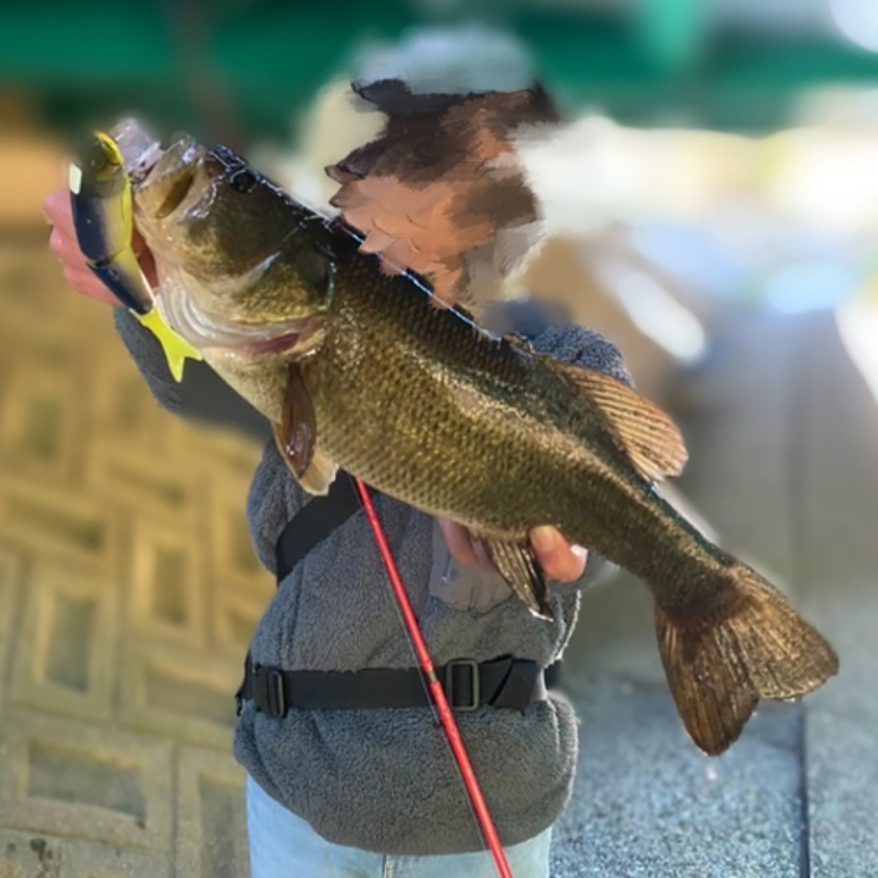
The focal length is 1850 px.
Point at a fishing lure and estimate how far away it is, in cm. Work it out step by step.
Location: (116, 239)
Edges: (79, 143), (176, 380)
Size in the image = √((176 − 79)² + (380 − 143)²) = 256 px
Real size ≈ 17.5 cm
Distance from the camera = focal length × real size ÷ size in the image = 1850 × 17.5 ÷ 256 = 126.5 cm
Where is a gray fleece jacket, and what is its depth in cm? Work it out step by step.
Location: (364, 631)
Edges: (127, 315), (464, 847)
Size in the image = √((464 − 127)² + (847 − 315)²) = 630 px
Real size ≈ 50.8 cm
Distance from the camera = focal length × real size ÷ size in the image = 1850 × 50.8 ÷ 630 = 149.2 cm
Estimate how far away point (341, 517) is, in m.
1.511
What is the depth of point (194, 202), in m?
1.270
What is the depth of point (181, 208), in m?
1.269
